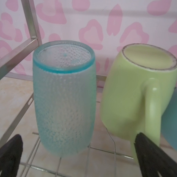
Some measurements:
how far till the fingertips are even with the green mug at column 127, row 96
I need it in centimeters. Just the number.
=> 3.9
What is the up/down distance the TCP must travel in the tool frame to align with the pale blue tumbler at column 63, row 100, in centimeters?
=> up: 2.5
What's the distance from my viewpoint to the pale blue tumbler at column 63, row 100, in centimeters? Just the number.
=> 9.9
